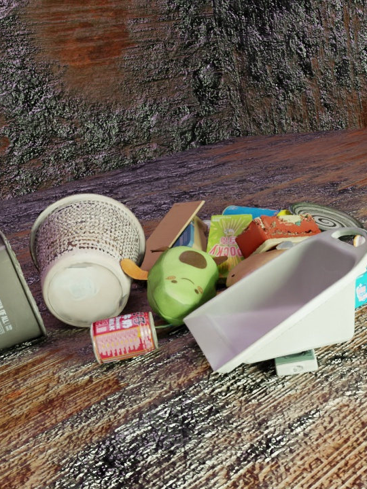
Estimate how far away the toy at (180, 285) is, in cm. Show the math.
Edge pixels: (145, 277), (219, 277)
Actual span ≈ 13.1 cm
Apparent span = 219 - 145 = 74 px
Focal length ≈ 620 px
Depth = focal length * actual span / apparent span = 620 * 13.1 / 74 = 109.8 cm
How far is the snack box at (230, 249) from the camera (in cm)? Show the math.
Edge pixels: (232, 214), (221, 282)
Actual span ≈ 13.6 cm
Apparent span = sqrt((232 - 221)^2 + (282 - 214)^2) = 69 px
Depth = focal length * actual span / apparent span = 620 * 13.6 / 69 = 122.2 cm
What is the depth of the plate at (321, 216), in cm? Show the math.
Edge pixels: (292, 204), (363, 228)
Actual span ≈ 17.0 cm
Apparent span = sqrt((363 - 292)^2 + (228 - 204)^2) = 75 px
Depth = focal length * actual span / apparent span = 620 * 17.0 / 75 = 140.5 cm
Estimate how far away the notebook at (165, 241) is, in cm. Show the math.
Edge pixels: (204, 200), (139, 268)
Actual span ≈ 20.5 cm
Apparent span = sqrt((204 - 139)^2 + (268 - 200)^2) = 94 px
Depth = focal length * actual span / apparent span = 620 * 20.5 / 94 = 135.2 cm
